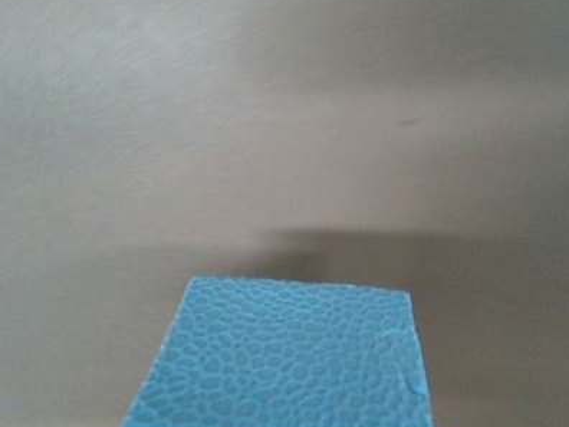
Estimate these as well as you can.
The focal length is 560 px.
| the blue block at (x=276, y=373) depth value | 11.6 centimeters |
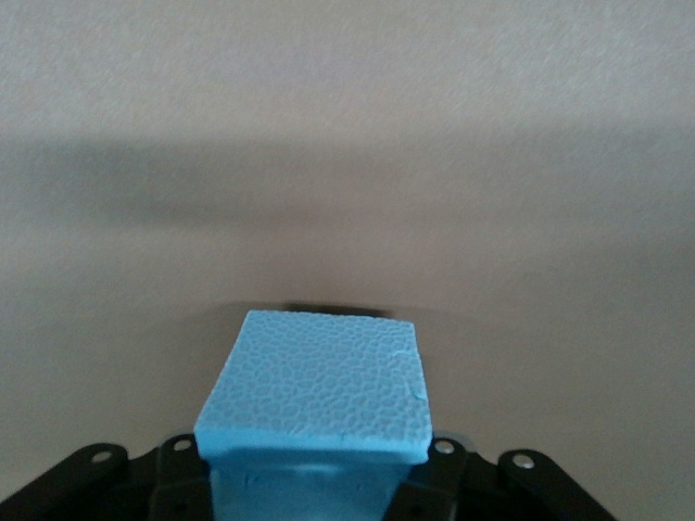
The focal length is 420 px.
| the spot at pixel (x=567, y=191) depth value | 14.3 centimeters |
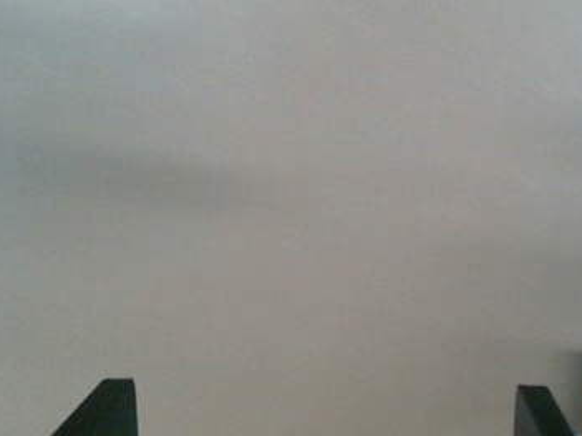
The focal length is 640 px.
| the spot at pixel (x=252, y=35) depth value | 40.0 centimeters |
